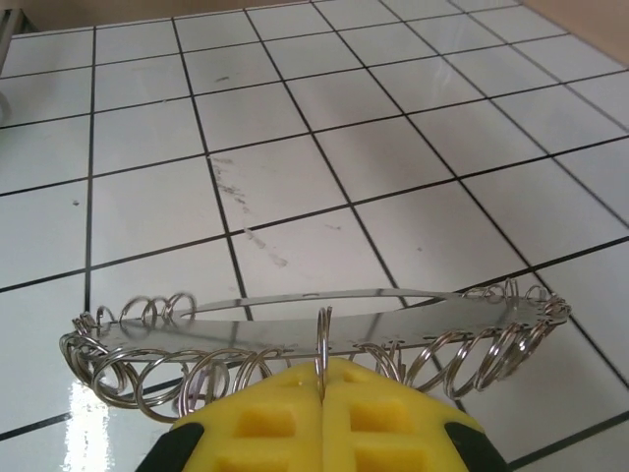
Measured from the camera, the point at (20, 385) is 22.2 centimetres away.
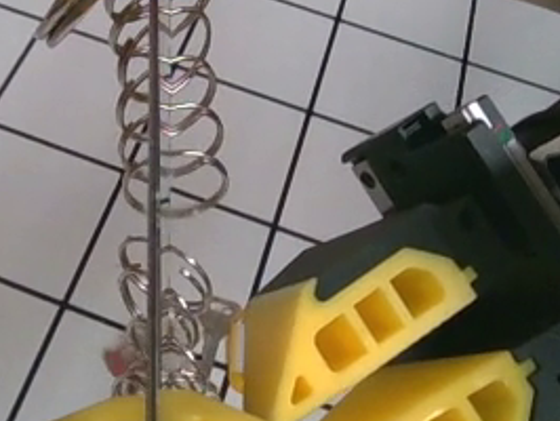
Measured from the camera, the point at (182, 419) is 8.5 centimetres away.
